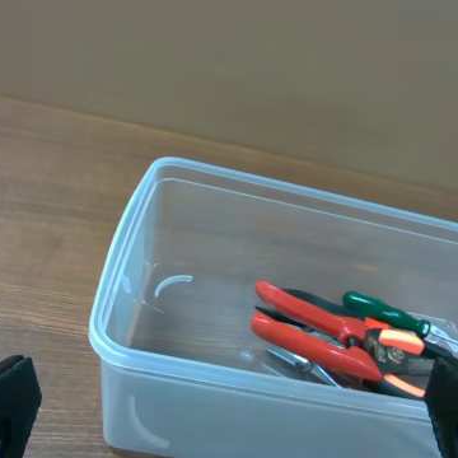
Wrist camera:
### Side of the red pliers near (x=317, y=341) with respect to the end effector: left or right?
Right, I think.

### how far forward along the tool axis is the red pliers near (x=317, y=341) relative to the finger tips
Roughly 0.160 m ahead of the tips.

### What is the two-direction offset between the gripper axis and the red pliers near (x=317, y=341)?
It's 0.058 m to the right and 0.130 m down.

